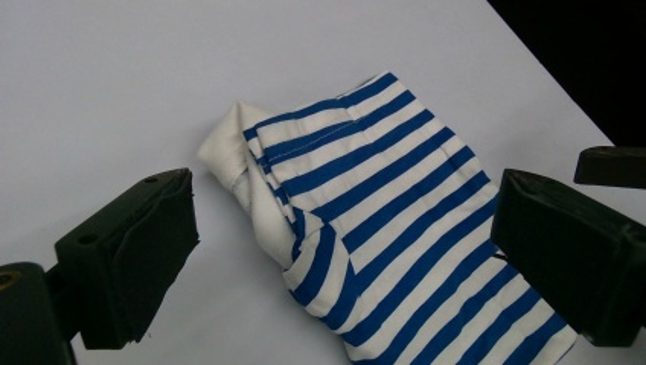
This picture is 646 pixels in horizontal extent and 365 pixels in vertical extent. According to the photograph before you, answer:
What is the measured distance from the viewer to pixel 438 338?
0.177 meters

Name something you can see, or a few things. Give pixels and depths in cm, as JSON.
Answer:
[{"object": "striped garment", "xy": [389, 206], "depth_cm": 19.5}]

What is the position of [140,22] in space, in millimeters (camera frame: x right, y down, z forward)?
(-113, -101, 205)

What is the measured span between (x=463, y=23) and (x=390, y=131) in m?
0.197

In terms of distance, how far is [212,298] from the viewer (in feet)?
0.522

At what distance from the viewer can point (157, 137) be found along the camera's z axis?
18.1 cm

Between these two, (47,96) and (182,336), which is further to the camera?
(47,96)

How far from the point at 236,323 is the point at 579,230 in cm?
14.3

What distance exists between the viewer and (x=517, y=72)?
32.9 centimetres

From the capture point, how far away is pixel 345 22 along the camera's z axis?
0.269 meters

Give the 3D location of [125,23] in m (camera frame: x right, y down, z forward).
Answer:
(-0.121, -0.098, 0.201)

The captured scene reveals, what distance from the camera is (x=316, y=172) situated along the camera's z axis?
0.174 m

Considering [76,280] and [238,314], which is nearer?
[76,280]

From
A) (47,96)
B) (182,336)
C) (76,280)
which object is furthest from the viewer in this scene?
(47,96)

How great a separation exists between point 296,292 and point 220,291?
0.040m

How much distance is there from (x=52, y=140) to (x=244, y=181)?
9.8 centimetres

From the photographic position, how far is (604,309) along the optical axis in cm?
6.2

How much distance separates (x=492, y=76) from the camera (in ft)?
1.022
